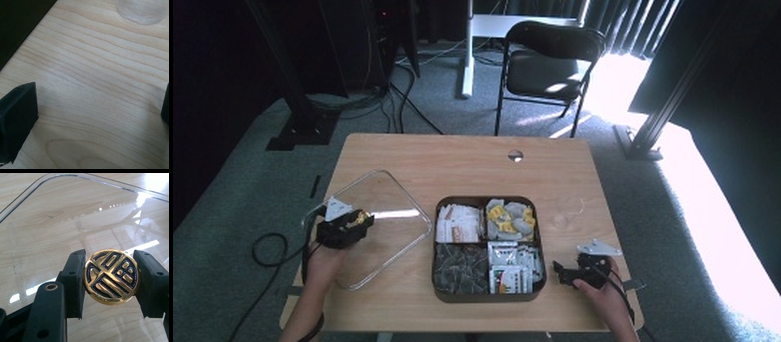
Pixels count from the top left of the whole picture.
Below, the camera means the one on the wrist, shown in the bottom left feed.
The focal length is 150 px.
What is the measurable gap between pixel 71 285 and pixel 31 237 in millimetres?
172

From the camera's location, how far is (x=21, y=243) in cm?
22.1

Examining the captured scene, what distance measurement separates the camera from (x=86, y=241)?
21.6 cm

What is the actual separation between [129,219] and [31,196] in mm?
184

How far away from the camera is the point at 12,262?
0.663ft

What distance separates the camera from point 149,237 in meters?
0.214

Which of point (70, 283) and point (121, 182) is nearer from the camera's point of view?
point (70, 283)

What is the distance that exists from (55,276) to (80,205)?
0.140 metres

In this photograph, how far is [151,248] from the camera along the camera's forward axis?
0.662ft

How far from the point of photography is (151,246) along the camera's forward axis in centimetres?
20.4

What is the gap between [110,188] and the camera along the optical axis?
295 mm

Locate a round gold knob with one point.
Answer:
[111,276]

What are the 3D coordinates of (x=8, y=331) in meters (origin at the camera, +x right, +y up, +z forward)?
(-0.030, -0.030, 0.063)

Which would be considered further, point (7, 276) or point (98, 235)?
point (98, 235)

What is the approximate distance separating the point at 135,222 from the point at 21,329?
21.7 cm

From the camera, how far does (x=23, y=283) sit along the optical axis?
18.2cm

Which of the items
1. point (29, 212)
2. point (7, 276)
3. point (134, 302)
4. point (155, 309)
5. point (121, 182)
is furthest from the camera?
point (121, 182)

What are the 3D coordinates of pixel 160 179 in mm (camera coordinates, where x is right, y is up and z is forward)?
(158, 162, 307)
